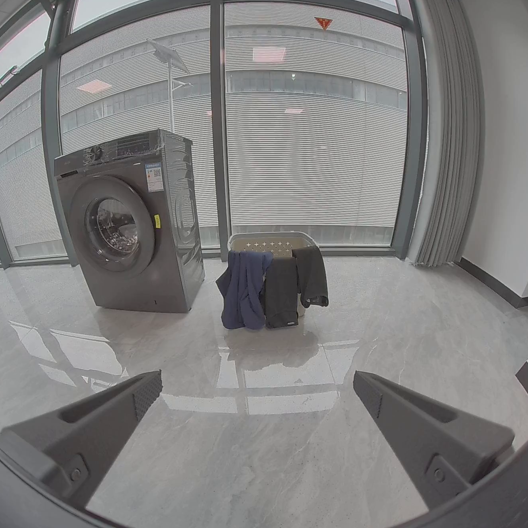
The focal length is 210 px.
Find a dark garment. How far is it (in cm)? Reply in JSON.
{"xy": [311, 273], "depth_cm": 78.6}
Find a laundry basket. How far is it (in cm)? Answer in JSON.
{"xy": [279, 243], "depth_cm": 103.6}
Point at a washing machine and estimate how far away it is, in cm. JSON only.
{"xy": [128, 196], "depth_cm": 72.3}
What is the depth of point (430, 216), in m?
1.210
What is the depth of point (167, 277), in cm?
90.3
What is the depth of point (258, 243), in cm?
103.3
